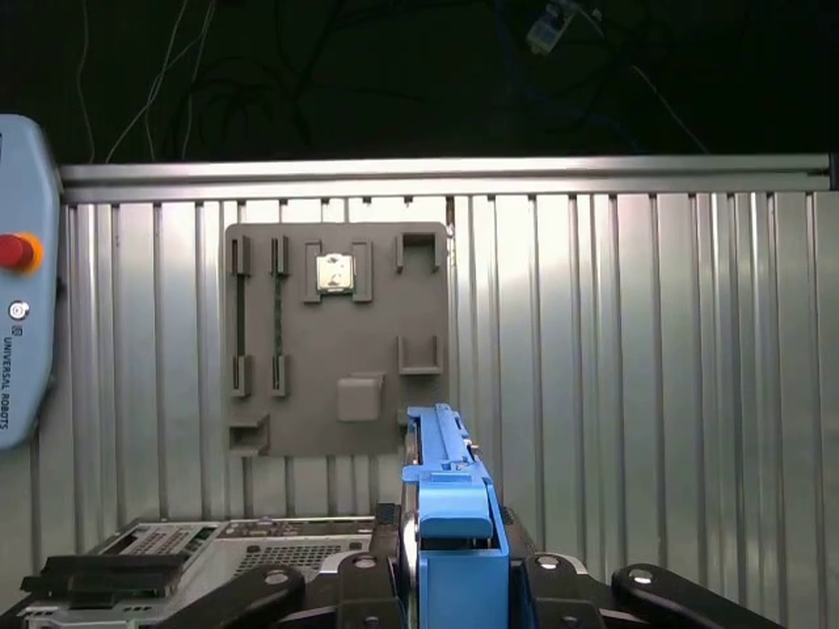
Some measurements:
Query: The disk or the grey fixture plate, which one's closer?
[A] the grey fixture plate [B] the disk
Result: [B]
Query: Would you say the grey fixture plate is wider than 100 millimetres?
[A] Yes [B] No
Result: [A]
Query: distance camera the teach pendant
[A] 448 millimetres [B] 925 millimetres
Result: [A]
